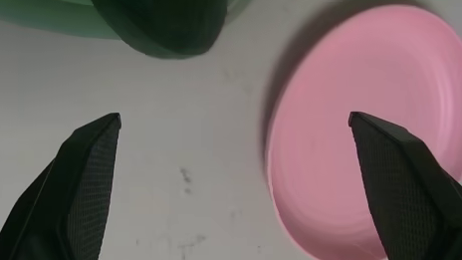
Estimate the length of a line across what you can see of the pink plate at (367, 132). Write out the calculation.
Actual span ≈ 18.0 cm
Endpoints: (281, 222), (458, 38)
Span in the image = sqrt((458 - 281)^2 + (222 - 38)^2) = 255 px
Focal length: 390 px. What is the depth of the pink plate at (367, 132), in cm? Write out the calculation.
Distance = focal length * actual span / span in the image = 390 * 18.0 / 255 = 27.5 cm
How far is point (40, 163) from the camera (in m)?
0.218
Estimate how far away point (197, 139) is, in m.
0.246
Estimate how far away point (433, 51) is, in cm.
28.0
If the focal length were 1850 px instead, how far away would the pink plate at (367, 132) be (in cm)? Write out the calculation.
Distance = focal length * actual span / span in the image = 1850 * 18.0 / 255 = 130.6 cm
